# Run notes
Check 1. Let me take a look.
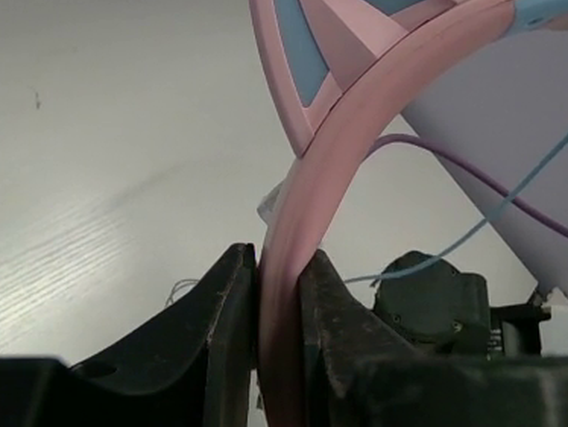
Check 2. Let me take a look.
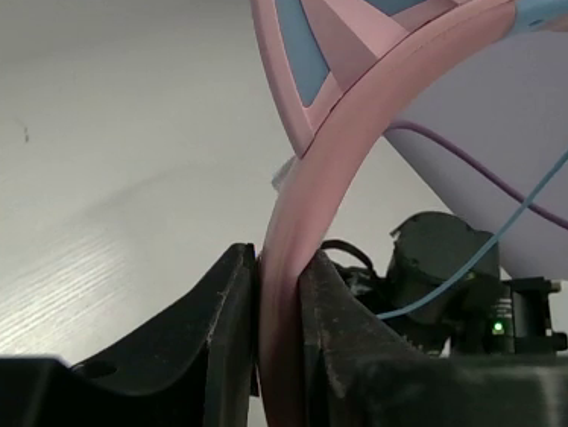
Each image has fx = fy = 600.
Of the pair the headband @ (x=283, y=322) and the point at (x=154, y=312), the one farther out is the point at (x=154, y=312).
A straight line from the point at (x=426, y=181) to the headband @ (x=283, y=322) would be 78.6 centimeters long.
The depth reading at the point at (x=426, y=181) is 88.0 centimeters.
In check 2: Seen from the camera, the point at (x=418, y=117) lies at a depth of 84.7 centimeters.
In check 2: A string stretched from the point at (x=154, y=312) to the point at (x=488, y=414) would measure 55.4 centimeters.
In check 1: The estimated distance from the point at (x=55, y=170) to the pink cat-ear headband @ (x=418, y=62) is 47.7 centimeters.
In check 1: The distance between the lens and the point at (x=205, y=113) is 66.2 centimeters.
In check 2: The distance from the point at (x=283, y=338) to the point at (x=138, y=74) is 63.5 centimeters.
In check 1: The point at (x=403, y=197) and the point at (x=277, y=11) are 66.3 centimeters apart.
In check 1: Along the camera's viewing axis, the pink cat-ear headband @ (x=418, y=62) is 12.5 centimeters out.
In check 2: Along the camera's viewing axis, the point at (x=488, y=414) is 3.2 centimeters out.
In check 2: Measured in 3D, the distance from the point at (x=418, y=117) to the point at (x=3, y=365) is 85.1 centimeters.
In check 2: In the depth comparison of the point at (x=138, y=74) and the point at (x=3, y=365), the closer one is the point at (x=3, y=365).
